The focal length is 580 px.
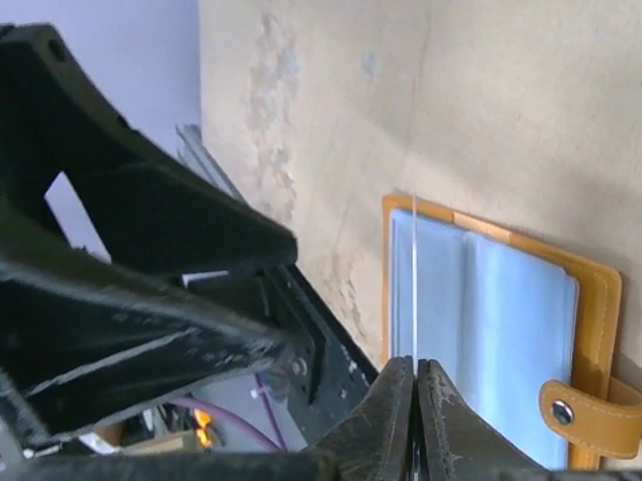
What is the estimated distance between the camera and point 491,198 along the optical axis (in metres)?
0.25

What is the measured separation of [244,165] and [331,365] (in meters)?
0.22

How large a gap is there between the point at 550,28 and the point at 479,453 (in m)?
0.18

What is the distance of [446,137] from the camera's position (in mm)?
271

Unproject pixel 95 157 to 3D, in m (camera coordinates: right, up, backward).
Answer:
(-0.080, 0.030, -0.231)

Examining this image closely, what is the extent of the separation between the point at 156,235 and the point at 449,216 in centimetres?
13.0

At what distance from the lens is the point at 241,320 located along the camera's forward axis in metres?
0.20

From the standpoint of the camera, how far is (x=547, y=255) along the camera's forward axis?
0.21 m

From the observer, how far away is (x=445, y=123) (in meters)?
0.27

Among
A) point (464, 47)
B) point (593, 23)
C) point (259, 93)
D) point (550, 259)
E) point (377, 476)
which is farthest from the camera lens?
point (259, 93)

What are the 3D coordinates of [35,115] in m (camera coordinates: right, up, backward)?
(-0.098, 0.043, -0.225)

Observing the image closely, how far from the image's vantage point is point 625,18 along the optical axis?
0.578 feet

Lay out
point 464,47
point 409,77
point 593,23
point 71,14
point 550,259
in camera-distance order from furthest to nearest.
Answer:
point 71,14, point 409,77, point 464,47, point 550,259, point 593,23

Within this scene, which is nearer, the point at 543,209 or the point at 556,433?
the point at 556,433

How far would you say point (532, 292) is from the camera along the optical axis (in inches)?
8.54

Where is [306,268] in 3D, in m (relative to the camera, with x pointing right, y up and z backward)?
(-0.010, -0.022, -0.456)

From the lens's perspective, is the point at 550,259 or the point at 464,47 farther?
the point at 464,47

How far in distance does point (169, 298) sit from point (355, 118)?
0.20m

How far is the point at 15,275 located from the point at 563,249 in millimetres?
177

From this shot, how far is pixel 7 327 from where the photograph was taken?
18.3cm

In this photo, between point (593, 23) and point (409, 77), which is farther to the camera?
point (409, 77)

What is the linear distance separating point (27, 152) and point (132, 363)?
8.4 centimetres

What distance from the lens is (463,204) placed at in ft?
0.87
